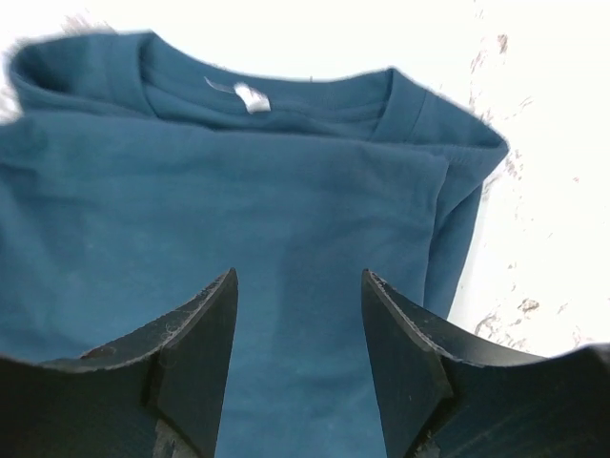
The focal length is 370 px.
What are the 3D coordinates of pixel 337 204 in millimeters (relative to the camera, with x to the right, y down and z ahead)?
(19, -14, 207)

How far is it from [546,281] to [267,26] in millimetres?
233

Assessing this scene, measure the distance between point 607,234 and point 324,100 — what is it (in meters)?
0.191

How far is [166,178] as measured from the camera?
206 mm

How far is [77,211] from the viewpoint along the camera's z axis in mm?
209

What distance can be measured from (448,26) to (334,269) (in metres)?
0.169

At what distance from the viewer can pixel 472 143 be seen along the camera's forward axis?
0.210 metres

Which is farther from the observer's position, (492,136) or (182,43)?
(182,43)

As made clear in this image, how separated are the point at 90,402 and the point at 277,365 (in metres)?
0.159

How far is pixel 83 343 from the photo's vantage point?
201 mm

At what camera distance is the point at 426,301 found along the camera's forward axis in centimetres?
20.2

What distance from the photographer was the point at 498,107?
228 mm

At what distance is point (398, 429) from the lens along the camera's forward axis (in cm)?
9.4

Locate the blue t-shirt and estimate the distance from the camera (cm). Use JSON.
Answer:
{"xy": [238, 210], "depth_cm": 20.8}

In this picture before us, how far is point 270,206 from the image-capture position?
207mm

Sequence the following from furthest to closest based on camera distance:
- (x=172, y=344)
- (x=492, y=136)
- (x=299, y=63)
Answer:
1. (x=299, y=63)
2. (x=492, y=136)
3. (x=172, y=344)

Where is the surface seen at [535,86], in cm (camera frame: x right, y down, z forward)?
(14.4, -8.9, 22.9)

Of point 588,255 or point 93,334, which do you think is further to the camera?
point 588,255
